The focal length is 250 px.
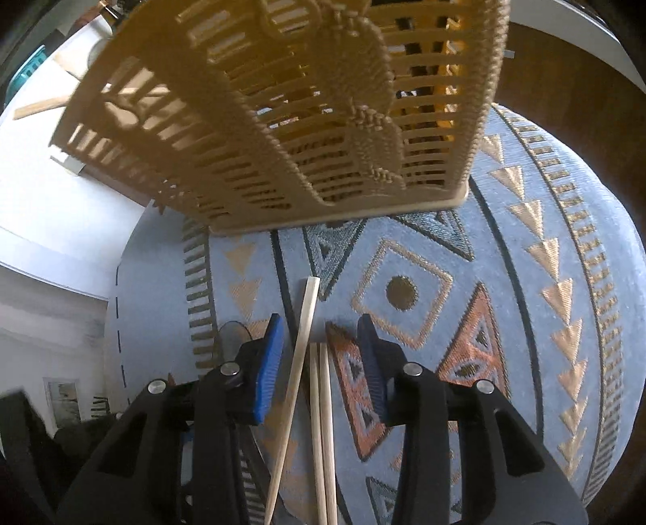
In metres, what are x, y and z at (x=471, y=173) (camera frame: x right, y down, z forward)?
(0.094, -0.056, 0.128)

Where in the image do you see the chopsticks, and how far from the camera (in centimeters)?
(305, 335), 13.7 centimeters

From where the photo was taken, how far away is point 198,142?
0.266 ft

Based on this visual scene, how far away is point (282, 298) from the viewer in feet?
0.49

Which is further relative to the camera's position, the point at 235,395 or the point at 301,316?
the point at 301,316

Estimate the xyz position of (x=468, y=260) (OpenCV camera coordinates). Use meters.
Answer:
(0.081, -0.001, 0.120)

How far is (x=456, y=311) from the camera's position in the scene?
0.12 metres

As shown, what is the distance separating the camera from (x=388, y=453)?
0.350ft

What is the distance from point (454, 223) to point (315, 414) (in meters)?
0.13

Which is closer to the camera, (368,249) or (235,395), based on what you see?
(235,395)

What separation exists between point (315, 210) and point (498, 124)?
6.02 inches

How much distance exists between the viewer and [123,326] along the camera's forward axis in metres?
0.20

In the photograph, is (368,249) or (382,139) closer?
(382,139)

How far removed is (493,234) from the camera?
11.7cm

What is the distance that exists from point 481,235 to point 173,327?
0.23 meters

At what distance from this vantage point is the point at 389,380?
0.08m

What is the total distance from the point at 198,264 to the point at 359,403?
15.3 centimetres

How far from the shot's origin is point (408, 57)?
0.151 feet
